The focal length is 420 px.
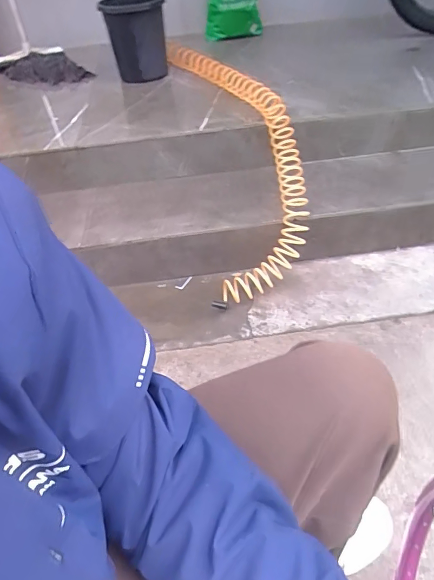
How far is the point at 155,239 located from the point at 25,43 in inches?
58.13

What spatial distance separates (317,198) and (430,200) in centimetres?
30.7

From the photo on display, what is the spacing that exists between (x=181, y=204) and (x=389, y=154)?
0.668 m

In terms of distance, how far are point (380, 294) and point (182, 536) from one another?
94.4cm

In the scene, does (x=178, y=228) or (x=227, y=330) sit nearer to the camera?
(x=227, y=330)

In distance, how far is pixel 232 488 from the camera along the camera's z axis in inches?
12.52

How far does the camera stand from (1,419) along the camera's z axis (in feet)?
0.666

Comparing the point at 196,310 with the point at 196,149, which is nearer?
the point at 196,310

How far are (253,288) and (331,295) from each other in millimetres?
212

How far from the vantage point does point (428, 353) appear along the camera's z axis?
0.982 metres

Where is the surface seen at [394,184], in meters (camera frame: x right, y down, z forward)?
(0.545, -0.324, 1.278)

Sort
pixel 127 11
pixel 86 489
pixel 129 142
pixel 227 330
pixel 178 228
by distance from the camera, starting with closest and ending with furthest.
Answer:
pixel 86 489 → pixel 227 330 → pixel 178 228 → pixel 129 142 → pixel 127 11

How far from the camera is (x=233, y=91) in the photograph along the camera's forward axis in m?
1.478

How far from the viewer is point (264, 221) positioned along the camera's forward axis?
1.179m

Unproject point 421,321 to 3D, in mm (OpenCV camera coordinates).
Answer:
(513, 79, 1044)

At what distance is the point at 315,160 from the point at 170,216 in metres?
0.504

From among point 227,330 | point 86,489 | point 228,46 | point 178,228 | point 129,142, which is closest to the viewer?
point 86,489

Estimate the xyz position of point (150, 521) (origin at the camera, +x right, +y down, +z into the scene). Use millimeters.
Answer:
(-52, 179, 324)

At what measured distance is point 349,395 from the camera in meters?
0.375

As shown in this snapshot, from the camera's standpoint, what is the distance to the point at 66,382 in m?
0.242

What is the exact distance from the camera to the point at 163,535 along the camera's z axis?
31.8cm

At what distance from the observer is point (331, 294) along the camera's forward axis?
1.132 meters

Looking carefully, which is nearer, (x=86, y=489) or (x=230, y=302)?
(x=86, y=489)
